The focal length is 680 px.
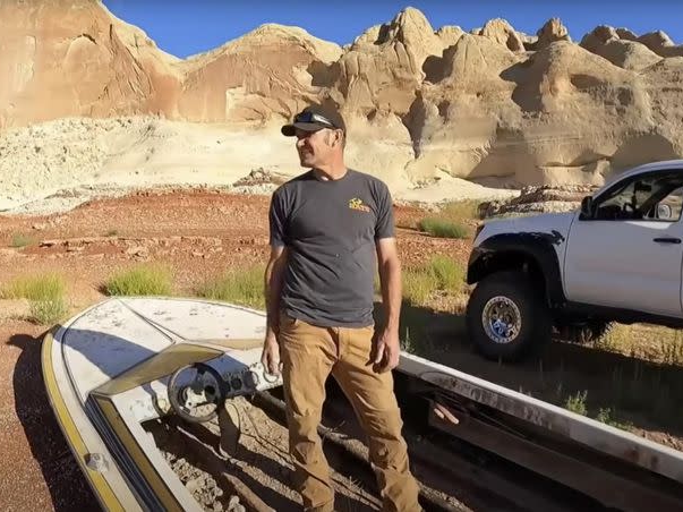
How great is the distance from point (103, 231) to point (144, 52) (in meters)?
38.3

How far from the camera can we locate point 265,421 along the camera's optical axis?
195 inches

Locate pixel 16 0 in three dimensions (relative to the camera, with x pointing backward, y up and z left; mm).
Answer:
(-53676, 20556, 26155)

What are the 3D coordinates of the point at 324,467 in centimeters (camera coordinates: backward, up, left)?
(-325, -101, 8)

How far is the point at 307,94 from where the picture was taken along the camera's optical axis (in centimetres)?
5309

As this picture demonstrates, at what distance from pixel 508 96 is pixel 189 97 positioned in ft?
83.1

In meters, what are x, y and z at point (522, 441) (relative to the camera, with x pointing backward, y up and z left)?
(-3.97, -1.07, -1.05)

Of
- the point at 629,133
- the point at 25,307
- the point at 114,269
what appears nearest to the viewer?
the point at 25,307

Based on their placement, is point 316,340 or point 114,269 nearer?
point 316,340

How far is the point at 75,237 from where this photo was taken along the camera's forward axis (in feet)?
61.3

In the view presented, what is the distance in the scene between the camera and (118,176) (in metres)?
44.9

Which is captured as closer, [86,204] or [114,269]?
[114,269]

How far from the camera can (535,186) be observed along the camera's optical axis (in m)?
39.0

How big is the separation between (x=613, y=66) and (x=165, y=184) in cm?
2784

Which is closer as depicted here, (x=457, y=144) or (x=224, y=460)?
(x=224, y=460)

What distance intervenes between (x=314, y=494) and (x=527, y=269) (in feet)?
13.6

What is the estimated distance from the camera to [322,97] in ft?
169

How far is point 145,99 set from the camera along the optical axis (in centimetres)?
5351

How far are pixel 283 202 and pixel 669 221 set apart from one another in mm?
3730

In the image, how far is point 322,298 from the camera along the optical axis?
3.11 m

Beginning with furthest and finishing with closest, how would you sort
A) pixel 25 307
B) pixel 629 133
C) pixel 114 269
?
pixel 629 133
pixel 114 269
pixel 25 307

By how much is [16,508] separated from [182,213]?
1996cm

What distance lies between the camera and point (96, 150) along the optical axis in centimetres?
4914
